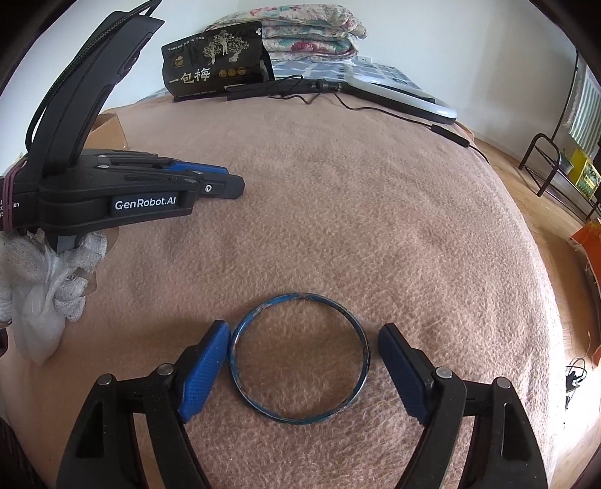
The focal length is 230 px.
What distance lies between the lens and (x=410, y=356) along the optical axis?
7.8 cm

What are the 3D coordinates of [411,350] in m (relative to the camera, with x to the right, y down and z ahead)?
(0.047, 0.044, 0.082)

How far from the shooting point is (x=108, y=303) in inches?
4.53

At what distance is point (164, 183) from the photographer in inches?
3.56

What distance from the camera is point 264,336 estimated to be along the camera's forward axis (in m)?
0.11

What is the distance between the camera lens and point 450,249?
0.15 m

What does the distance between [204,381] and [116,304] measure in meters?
0.10

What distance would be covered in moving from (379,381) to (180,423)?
9.1 centimetres

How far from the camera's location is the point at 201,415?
0.08 meters

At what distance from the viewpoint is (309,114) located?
0.29 metres

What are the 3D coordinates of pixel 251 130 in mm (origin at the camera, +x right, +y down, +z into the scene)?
(-59, -141, 256)

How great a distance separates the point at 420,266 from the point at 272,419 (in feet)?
0.42

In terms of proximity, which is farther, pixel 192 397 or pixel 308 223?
pixel 308 223

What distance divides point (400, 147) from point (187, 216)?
0.24 m

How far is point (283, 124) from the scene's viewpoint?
267 mm

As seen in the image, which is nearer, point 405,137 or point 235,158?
point 235,158

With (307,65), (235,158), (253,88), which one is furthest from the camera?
(307,65)

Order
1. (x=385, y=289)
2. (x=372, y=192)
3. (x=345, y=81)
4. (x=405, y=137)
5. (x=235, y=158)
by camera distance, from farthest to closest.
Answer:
(x=345, y=81), (x=405, y=137), (x=235, y=158), (x=372, y=192), (x=385, y=289)

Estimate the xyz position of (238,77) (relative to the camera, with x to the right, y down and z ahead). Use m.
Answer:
(-0.116, -0.318, 0.343)

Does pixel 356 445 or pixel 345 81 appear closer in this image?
pixel 356 445

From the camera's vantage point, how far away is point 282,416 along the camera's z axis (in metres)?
0.09

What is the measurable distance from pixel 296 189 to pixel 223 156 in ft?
0.31

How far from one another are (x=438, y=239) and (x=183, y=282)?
0.18 meters
